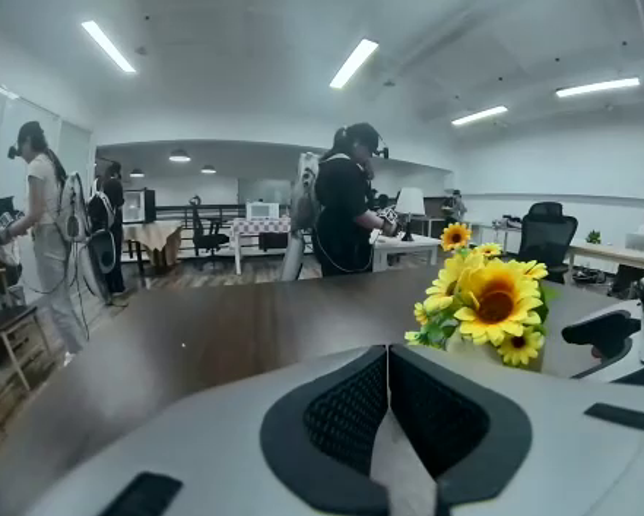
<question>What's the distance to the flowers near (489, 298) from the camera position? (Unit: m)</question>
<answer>0.175m, roughly.</answer>
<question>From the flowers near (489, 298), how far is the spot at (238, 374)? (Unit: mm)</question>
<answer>roughly 346mm</answer>
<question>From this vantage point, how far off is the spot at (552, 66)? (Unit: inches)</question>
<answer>52.6in from the camera.</answer>
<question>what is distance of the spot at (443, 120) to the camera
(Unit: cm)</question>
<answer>It's 390.3cm away.</answer>
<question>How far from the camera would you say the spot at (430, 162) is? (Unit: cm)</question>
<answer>447.5cm or so.</answer>
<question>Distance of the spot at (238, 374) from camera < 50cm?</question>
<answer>yes</answer>
